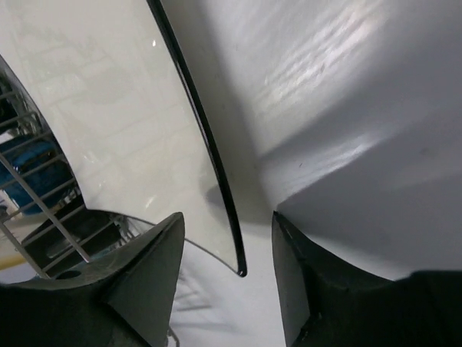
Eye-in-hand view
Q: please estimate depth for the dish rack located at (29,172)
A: About 28.2 centimeters.
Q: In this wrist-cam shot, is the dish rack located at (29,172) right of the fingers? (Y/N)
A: N.
